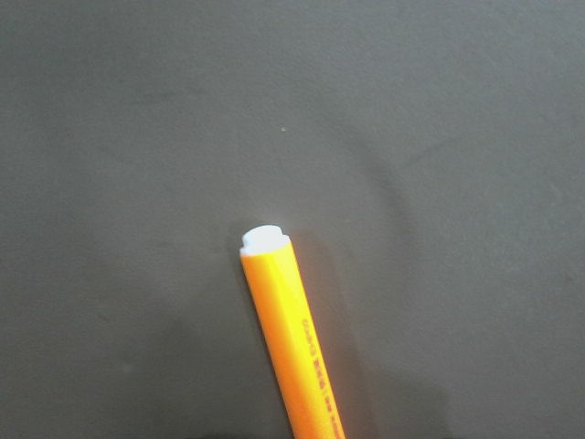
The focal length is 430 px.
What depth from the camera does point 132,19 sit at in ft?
0.422

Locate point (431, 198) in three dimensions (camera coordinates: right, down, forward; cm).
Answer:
(4.4, -0.8, 13.4)

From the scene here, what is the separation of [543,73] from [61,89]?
0.486 ft

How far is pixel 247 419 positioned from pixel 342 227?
0.072 metres

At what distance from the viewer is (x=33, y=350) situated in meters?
0.140

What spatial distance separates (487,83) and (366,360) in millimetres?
95

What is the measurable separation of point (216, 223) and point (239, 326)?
0.034m

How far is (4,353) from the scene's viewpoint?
140mm

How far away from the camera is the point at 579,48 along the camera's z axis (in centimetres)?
12.9

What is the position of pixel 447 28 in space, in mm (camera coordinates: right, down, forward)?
(47, -59, 129)

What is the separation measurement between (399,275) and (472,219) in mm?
29

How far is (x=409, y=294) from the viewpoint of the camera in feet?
0.451

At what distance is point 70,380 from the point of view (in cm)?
14.1

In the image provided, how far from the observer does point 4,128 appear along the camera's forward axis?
13.2 centimetres

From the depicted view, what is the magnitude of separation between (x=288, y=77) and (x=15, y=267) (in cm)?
10.6

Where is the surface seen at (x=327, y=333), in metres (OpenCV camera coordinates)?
(0.011, 0.036, 0.139)

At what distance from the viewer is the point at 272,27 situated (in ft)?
0.423

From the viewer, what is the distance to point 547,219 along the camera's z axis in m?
0.135
